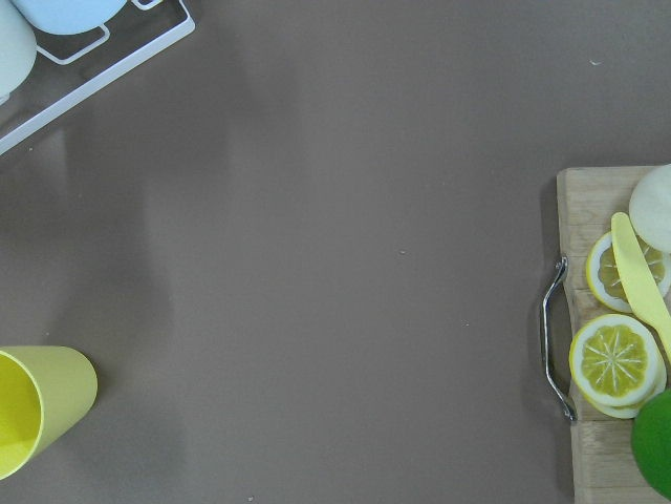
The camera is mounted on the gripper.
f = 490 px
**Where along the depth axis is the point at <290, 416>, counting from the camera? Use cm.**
35 centimeters.

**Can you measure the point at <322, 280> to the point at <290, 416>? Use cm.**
10 centimeters.

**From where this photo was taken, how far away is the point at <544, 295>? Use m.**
0.35 meters.

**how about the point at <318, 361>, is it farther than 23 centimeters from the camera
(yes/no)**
Yes.

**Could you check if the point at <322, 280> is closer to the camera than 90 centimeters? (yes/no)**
Yes.

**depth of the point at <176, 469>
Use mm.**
347 millimeters.

